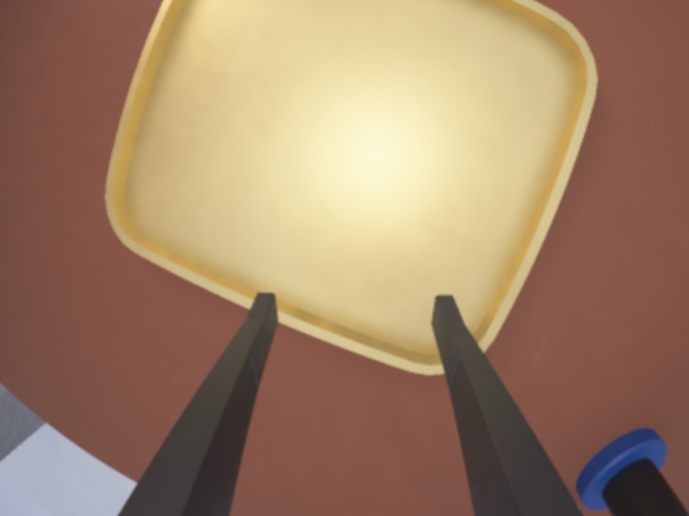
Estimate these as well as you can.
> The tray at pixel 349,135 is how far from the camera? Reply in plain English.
Approximately 17.1 cm.
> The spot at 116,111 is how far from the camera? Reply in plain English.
Approximately 18.6 cm.
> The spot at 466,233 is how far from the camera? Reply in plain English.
Approximately 17.6 cm.
